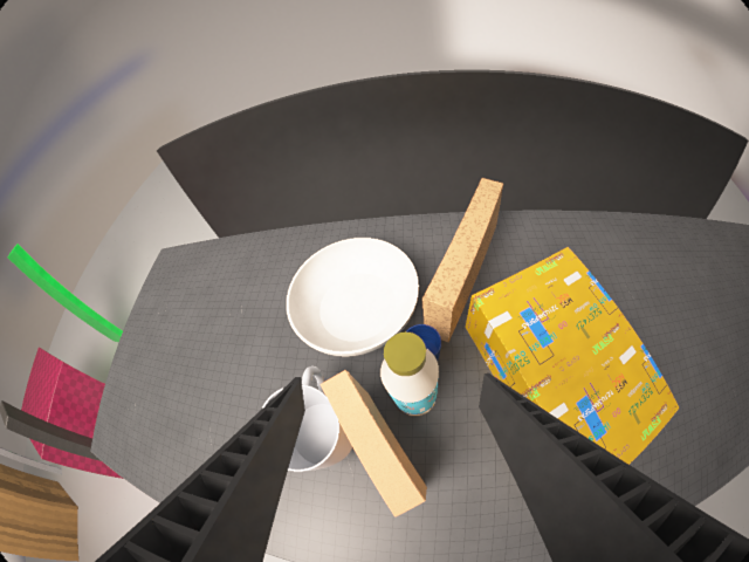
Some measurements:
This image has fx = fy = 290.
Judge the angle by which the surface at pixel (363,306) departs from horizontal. 0 degrees
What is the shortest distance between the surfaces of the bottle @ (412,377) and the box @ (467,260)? 5.5 centimetres
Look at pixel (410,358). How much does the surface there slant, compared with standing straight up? 90 degrees
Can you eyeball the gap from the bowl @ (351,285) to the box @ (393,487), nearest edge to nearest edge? 3.8 centimetres
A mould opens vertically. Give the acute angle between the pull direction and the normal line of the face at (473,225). 0 degrees
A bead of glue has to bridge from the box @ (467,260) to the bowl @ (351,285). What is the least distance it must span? 1.5 centimetres
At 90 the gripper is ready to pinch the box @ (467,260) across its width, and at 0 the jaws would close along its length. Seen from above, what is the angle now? 60 degrees
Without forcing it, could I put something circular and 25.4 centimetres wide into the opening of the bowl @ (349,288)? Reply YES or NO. NO
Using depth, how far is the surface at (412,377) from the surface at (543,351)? 14.4 centimetres
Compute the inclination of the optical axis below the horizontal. 54 degrees
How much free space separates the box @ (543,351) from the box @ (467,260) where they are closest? 1.2 centimetres
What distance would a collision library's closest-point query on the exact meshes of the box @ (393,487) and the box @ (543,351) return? 12.7 centimetres
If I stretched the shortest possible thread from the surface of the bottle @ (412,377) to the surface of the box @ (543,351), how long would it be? 7.1 centimetres
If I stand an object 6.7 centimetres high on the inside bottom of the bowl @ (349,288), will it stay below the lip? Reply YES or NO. NO
